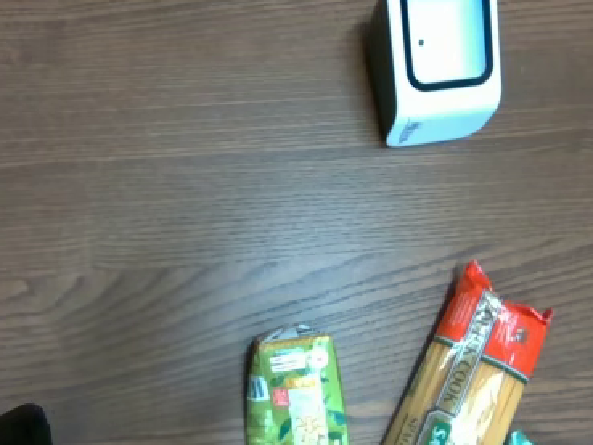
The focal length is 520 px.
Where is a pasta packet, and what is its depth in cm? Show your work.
Location: (294, 396)
Endpoints: (248, 427), (346, 427)
Size in the image = 346 - 248 = 98 px
Actual size ≈ 7.2 cm
Depth = focal length * actual size / size in the image = 520 * 7.2 / 98 = 38.2 cm
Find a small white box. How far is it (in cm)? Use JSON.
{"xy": [434, 45], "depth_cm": 39.2}
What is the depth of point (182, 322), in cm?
40.4
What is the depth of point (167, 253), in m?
0.410
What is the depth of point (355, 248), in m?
0.436
